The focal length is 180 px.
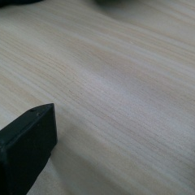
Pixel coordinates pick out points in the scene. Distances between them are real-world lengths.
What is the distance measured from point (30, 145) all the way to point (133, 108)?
2.50 inches

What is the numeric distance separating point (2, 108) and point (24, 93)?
16 millimetres

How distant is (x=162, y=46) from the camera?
0.416 ft

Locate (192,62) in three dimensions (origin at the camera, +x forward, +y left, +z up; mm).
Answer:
(118, -67, 25)

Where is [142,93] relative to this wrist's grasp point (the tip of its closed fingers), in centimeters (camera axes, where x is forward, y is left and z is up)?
(0.2, -0.6, 1.1)

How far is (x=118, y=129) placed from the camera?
0.104 m

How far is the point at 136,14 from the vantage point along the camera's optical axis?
145mm

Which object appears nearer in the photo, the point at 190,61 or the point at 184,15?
the point at 190,61

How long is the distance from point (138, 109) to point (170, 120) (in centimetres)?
2.0

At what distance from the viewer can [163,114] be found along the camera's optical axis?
0.340 ft

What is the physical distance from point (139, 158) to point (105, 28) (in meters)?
0.101

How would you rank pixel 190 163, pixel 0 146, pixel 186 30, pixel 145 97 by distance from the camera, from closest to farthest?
1. pixel 0 146
2. pixel 190 163
3. pixel 145 97
4. pixel 186 30

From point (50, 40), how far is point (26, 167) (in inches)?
4.12

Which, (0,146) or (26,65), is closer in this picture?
(0,146)

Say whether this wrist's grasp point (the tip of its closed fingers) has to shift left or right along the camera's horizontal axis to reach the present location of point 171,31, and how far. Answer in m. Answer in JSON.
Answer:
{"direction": "right", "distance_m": 0.035}

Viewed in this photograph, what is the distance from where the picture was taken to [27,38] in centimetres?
14.6

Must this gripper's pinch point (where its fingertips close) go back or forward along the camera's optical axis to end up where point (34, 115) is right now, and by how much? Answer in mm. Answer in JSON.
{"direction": "back", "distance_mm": 38}

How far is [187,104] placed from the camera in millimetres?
104

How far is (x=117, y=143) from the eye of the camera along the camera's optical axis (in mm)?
100

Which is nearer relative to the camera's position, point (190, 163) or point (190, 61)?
point (190, 163)

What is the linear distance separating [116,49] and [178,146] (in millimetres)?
79

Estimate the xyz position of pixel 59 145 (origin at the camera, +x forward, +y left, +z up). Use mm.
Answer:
(104, 21, -28)

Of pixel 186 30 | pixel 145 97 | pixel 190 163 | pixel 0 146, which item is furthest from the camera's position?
pixel 186 30

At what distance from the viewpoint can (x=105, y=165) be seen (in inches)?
3.78

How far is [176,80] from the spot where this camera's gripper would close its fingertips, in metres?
0.036

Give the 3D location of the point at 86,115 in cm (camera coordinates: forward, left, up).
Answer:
(11.0, 0.6, -1.1)

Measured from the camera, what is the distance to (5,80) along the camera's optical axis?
0.426 ft
